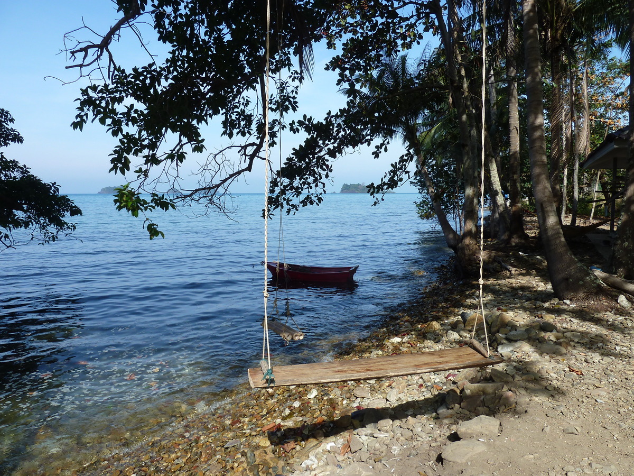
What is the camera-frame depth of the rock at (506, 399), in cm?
405.9
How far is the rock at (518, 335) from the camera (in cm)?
573.0
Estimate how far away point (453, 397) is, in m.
4.42
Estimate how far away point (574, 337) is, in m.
5.39
